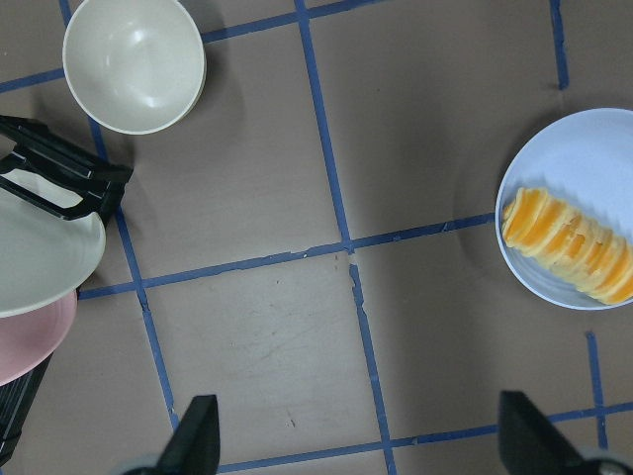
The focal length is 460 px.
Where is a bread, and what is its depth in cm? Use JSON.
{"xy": [550, 232], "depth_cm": 43.6}
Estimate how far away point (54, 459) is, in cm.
56.3
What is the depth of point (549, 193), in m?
0.472
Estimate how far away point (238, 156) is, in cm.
48.9
